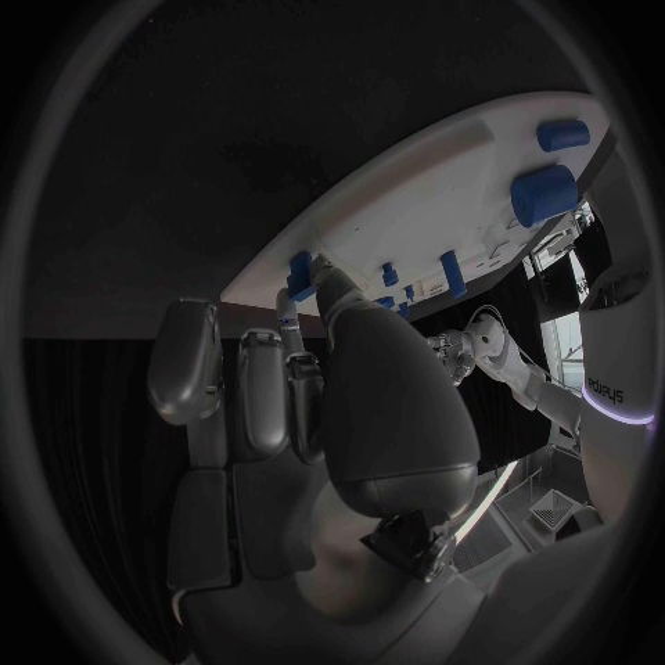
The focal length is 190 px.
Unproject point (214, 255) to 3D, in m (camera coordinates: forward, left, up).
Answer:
(0.115, 0.082, 0.044)

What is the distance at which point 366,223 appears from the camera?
9.9cm

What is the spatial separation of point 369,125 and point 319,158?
28 millimetres

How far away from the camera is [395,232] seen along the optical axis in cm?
11.1

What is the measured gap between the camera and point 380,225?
103 millimetres

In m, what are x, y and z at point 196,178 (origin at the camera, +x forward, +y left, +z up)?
(0.063, 0.063, 0.058)

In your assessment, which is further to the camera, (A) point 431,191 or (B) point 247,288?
(B) point 247,288

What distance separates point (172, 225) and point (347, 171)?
10.3 cm

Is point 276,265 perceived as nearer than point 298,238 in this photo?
No

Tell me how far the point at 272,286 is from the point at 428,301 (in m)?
0.437

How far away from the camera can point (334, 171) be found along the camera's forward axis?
3.38 inches

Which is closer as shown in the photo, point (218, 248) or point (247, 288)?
point (218, 248)

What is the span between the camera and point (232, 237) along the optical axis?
0.350ft

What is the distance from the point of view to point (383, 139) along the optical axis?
72 mm

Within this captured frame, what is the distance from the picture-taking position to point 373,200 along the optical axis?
0.086 meters

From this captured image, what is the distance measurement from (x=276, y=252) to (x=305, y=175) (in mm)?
53

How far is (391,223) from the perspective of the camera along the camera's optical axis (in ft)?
0.337

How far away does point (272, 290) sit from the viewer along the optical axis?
173 millimetres

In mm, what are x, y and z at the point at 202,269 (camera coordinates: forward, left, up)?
(122, 98, 39)

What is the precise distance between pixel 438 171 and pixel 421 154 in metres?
0.011

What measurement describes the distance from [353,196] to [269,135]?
5.1cm

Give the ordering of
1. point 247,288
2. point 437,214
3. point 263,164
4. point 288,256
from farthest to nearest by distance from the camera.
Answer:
point 247,288 → point 288,256 → point 437,214 → point 263,164

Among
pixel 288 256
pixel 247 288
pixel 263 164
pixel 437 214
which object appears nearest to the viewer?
pixel 263 164
